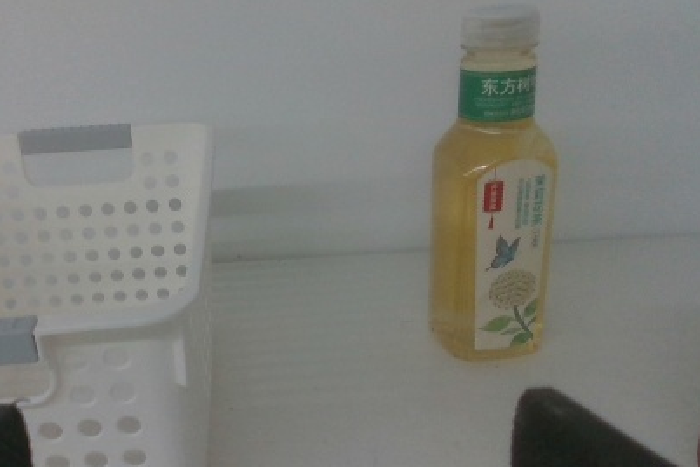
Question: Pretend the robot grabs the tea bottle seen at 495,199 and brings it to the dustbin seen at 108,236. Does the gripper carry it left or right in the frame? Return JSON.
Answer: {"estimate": "left"}

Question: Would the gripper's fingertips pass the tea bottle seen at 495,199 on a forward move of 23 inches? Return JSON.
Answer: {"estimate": true}

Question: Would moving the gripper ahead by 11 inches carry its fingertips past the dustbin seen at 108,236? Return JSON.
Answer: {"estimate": false}

